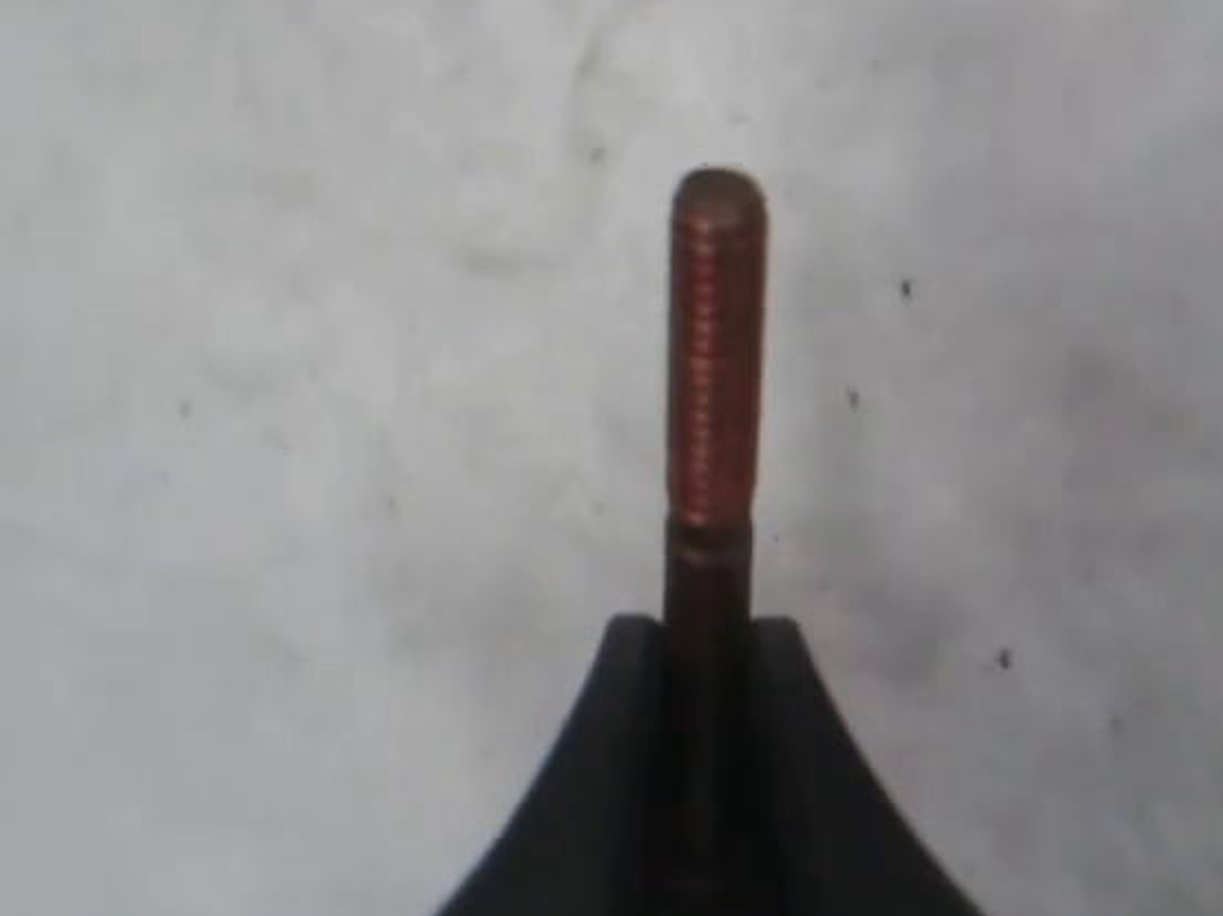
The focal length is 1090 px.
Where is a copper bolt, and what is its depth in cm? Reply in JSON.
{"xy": [719, 209], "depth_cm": 8.8}
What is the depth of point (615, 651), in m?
0.108
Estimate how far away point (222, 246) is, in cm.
13.9
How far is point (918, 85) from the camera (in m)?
0.119
